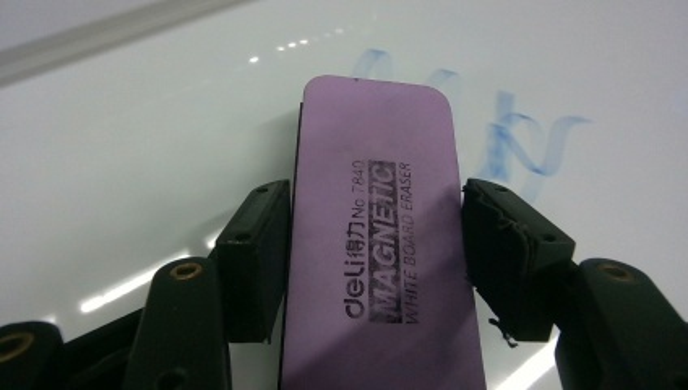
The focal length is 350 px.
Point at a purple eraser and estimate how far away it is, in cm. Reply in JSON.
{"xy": [380, 325], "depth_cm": 7.8}
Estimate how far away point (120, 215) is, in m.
0.122
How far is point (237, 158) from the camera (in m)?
0.135
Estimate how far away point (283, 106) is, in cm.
14.7
